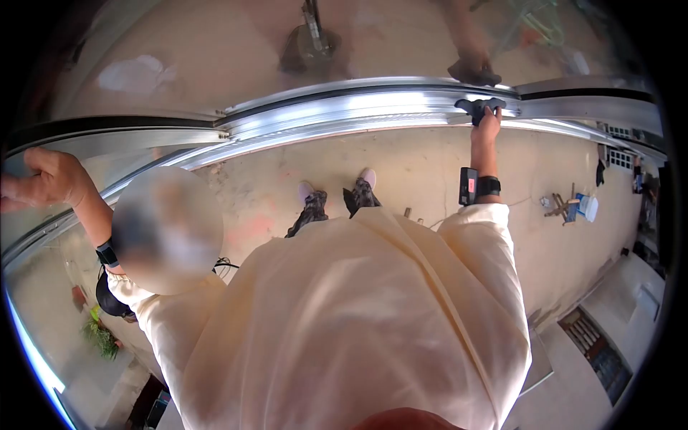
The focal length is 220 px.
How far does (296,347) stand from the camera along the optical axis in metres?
0.176

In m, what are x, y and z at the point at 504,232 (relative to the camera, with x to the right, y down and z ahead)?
(0.307, 0.027, 0.318)

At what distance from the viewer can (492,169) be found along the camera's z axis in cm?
34.0

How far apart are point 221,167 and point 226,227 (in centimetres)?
44.2

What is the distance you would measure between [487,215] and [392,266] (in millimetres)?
214

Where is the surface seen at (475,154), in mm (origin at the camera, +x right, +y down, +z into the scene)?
(279, -127, 369)

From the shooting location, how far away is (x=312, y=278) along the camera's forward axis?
0.245 m

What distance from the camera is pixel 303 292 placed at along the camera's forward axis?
0.760 feet

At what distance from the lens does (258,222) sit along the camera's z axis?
1454 mm

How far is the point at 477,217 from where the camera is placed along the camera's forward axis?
0.329 m

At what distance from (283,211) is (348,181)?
0.467m

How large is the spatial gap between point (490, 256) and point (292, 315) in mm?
282

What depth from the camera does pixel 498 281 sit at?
0.221 m

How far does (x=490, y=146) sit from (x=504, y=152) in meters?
1.232

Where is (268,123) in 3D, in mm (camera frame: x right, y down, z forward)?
(-197, -269, 572)

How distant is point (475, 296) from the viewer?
0.204 m

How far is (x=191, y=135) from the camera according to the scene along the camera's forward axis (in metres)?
0.404
